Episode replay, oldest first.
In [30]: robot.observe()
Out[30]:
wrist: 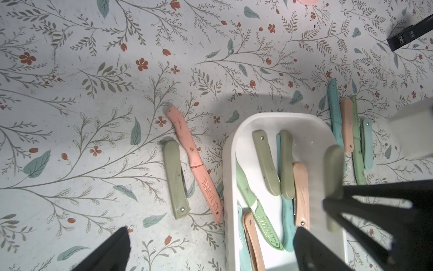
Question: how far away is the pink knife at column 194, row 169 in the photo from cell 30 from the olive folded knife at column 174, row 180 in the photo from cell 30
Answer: 1.2 inches.

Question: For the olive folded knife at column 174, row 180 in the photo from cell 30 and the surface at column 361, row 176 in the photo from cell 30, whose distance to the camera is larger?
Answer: The surface at column 361, row 176 in the photo from cell 30.

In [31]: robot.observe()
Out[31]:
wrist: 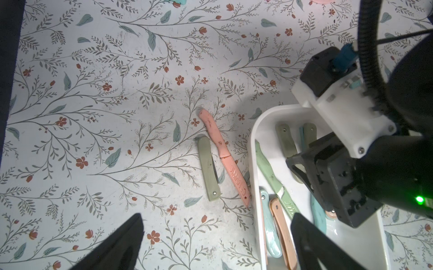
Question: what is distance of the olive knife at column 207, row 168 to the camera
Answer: 9.7 inches.

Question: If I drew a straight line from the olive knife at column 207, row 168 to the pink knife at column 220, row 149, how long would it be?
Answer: 1.4 inches.

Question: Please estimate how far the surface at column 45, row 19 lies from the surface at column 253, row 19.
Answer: 15.5 inches.

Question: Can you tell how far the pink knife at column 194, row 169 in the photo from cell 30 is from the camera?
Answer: 9.3 inches.

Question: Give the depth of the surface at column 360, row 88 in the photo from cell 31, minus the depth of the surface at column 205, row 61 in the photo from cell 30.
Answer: -5.2 inches.

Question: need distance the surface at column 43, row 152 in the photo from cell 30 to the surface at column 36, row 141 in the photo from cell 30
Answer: 0.6 inches.

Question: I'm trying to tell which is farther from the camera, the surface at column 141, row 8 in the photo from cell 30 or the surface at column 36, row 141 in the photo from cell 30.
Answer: The surface at column 141, row 8 in the photo from cell 30.

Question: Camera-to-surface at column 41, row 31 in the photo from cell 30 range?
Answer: 7.9 inches.

